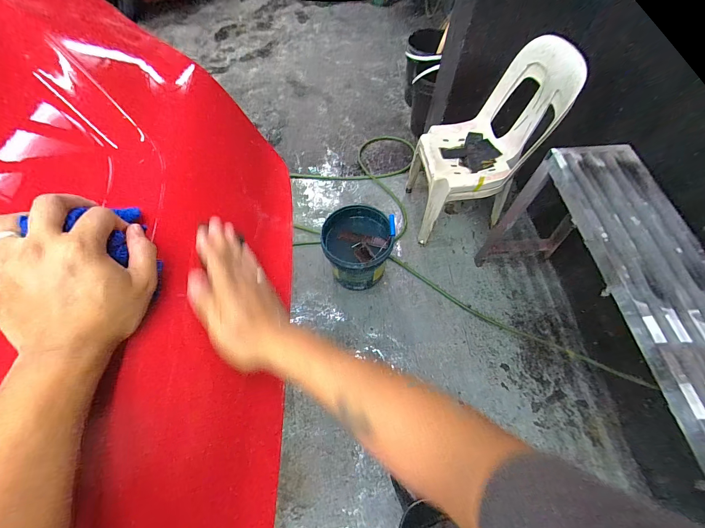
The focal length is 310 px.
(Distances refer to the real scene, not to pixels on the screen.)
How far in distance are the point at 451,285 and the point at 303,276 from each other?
76.2 cm

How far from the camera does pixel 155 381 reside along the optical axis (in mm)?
300

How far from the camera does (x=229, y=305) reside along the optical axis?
1.111 ft

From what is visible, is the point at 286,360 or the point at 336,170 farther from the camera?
the point at 336,170

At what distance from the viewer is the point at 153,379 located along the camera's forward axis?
0.30 meters

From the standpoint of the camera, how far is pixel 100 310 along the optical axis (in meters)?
0.26

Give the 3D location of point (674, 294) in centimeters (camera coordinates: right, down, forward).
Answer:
(85.3, 7.9, 83.1)

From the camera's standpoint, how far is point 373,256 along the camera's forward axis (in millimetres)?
1367

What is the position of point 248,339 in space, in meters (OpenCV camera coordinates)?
(-0.112, 0.081, 0.337)

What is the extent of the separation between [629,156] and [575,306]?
2.419 feet

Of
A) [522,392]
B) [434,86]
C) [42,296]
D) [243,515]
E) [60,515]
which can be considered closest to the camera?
[60,515]

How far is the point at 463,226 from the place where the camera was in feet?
6.08

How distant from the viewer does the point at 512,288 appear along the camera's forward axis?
1.60 metres

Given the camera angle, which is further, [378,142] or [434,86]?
[378,142]

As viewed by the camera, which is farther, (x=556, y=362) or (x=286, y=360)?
(x=556, y=362)

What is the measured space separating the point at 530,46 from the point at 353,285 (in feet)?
4.13

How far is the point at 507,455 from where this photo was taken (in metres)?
0.27

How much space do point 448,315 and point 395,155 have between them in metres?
1.20

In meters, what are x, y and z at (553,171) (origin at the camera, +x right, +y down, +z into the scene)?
(0.684, -0.315, 1.070)

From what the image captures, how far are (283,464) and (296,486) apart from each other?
91mm

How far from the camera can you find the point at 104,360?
0.26 m

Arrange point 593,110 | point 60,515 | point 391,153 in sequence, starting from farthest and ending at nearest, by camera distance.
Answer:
point 391,153 → point 593,110 → point 60,515

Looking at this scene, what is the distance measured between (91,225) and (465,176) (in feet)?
4.55
